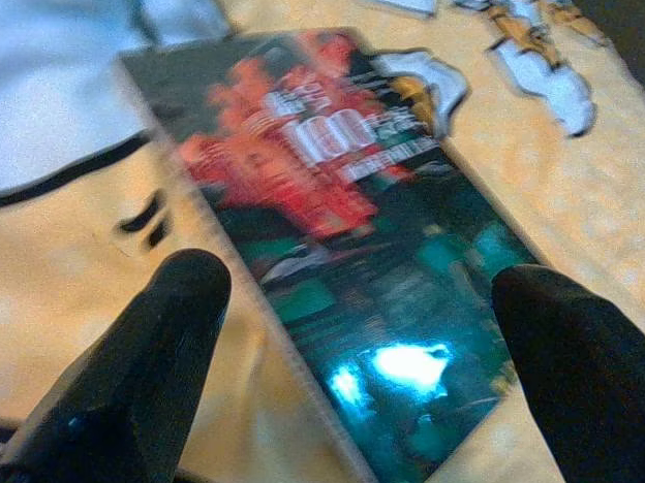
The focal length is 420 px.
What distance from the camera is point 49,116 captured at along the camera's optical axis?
0.494 feet

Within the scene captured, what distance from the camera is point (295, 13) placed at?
0.278 metres

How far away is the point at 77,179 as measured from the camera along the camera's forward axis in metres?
0.151

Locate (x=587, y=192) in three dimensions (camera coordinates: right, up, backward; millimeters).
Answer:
(191, 35, -299)

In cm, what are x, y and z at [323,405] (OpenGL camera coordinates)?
(0.0, -5.3, -13.5)

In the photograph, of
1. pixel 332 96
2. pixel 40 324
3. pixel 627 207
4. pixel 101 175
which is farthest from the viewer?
pixel 627 207

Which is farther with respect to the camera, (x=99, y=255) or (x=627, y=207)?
(x=627, y=207)

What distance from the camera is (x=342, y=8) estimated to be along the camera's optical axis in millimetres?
307

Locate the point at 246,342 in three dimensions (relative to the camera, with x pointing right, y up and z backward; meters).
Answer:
(-0.026, -0.035, -0.145)

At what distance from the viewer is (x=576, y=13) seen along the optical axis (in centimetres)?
51.6

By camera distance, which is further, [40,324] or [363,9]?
[363,9]

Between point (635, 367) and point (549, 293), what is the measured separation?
0.84 inches

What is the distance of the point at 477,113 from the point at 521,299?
243mm

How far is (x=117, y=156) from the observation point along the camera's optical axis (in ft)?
0.521

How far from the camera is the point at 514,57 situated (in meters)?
0.369

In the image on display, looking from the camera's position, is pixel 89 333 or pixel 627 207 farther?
pixel 627 207

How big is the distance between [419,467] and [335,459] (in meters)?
0.028

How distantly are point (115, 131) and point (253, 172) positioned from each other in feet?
0.178

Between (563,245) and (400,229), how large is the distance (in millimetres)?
143

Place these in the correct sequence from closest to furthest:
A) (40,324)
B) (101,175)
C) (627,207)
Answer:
(40,324) < (101,175) < (627,207)

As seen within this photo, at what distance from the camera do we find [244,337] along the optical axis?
0.478 ft

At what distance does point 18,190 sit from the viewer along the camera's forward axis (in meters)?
0.142

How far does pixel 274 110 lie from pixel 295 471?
14.0cm
